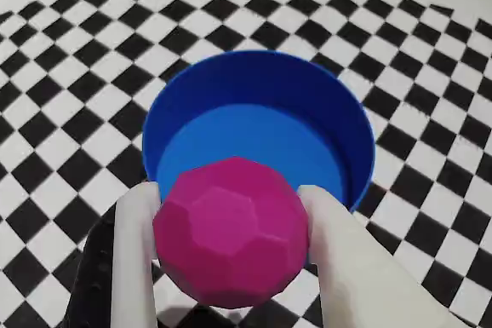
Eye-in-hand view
The pink ball at <231, 221> — how wide is it in reality?
3.7cm

